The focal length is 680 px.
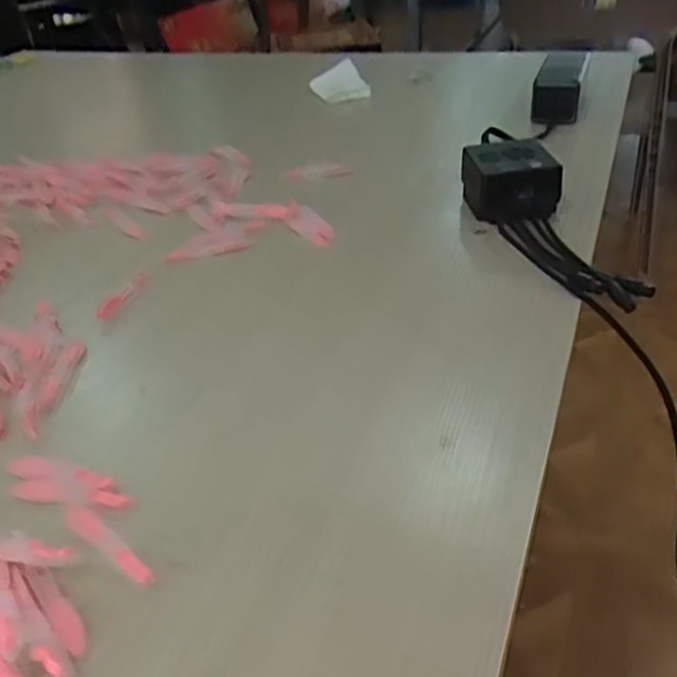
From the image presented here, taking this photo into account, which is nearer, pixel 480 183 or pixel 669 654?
pixel 480 183

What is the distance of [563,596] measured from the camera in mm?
1073

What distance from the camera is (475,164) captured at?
0.65 m

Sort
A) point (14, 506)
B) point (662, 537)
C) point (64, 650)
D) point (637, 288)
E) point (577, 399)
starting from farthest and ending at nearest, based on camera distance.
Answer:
point (577, 399)
point (662, 537)
point (637, 288)
point (14, 506)
point (64, 650)

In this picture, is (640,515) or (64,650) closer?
(64,650)

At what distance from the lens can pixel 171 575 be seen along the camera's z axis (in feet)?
1.13

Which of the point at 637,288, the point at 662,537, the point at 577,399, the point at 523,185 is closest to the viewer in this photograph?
the point at 637,288

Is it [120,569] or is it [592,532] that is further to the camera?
[592,532]

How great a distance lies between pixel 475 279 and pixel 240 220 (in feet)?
0.79

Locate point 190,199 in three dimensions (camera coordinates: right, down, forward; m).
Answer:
(-0.160, -0.149, 0.733)

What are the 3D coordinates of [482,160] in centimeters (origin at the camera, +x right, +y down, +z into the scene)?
(13.6, -16.9, 64.6)

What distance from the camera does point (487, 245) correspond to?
1.965 ft

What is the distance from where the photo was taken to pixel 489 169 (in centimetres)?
64.4

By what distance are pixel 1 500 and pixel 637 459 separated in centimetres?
110.0

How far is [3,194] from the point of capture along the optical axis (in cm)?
78.3

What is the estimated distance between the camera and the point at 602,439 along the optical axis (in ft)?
4.24

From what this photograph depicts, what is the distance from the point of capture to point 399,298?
0.62 m

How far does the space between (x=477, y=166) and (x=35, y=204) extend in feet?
1.59

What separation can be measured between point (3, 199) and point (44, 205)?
2.27 inches

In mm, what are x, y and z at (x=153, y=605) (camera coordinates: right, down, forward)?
(-91, 131, 336)

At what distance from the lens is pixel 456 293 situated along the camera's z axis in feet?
2.06

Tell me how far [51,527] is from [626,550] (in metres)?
0.98

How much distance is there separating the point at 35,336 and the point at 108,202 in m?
0.26
